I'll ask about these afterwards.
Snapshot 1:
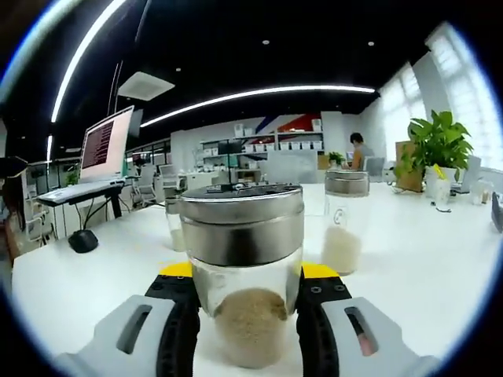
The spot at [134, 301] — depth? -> 4.5 centimeters
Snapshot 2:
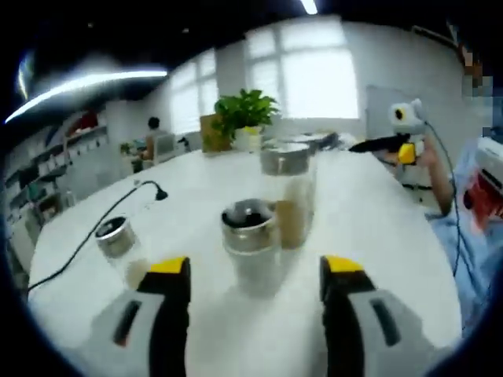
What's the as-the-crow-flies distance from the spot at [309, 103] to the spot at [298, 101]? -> 15.8 centimeters
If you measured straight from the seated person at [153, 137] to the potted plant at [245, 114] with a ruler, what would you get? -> 191.6 centimeters
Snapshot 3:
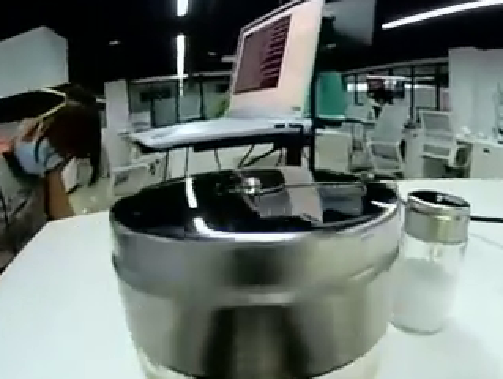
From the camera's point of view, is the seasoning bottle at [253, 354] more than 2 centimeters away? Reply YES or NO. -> YES
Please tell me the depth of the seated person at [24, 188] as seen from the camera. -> 65.0 centimeters
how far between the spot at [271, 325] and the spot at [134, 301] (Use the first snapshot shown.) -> 7.1 centimeters
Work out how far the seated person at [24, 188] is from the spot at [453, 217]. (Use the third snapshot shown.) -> 80.6 centimeters
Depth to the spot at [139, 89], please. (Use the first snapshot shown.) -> 221.8 centimeters
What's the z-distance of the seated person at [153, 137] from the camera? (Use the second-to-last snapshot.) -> 202.3 centimeters
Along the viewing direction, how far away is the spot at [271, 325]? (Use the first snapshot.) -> 6.8 centimeters
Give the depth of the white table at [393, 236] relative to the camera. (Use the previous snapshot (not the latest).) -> 16.7 centimeters
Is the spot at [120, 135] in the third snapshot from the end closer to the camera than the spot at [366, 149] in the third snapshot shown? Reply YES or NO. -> YES
